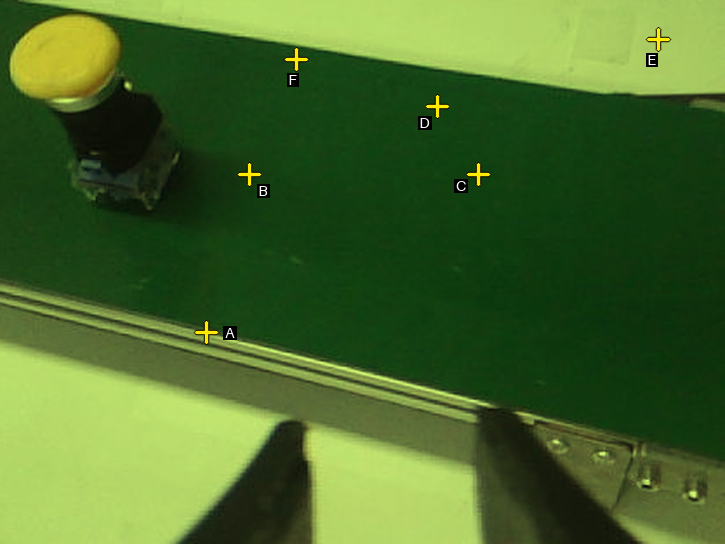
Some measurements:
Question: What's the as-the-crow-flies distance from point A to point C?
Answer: Best guess: 12.3 centimeters.

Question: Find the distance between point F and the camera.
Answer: 38.5 centimeters from the camera.

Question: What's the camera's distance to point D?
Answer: That's 36.2 centimeters.

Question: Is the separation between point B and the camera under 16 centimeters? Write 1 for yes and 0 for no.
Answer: 0

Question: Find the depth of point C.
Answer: It's 34.1 centimeters away.

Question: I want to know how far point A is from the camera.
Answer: 31.9 centimeters or so.

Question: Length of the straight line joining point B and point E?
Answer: Best guess: 24.8 centimeters.

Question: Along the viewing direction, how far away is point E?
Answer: Somewhere near 46.0 centimeters.

